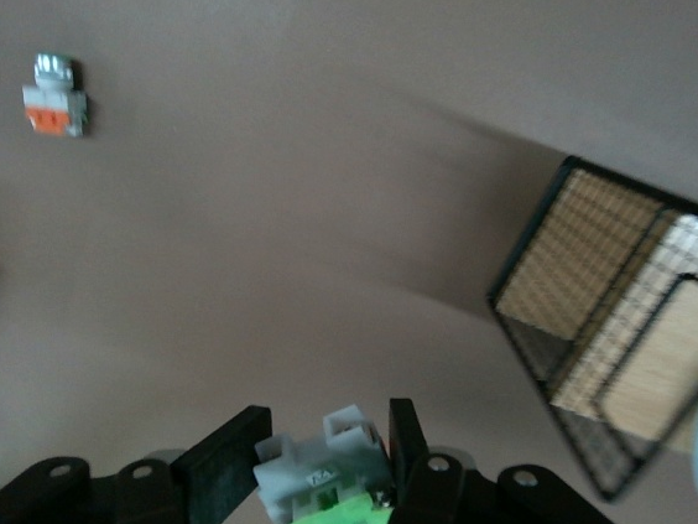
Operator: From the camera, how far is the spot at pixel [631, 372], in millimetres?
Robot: 269
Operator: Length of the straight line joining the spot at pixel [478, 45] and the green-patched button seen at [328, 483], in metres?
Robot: 0.375
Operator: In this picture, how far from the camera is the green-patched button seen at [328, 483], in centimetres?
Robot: 13.5
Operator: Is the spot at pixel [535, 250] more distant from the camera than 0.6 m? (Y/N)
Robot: N
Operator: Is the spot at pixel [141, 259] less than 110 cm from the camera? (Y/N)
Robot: Y
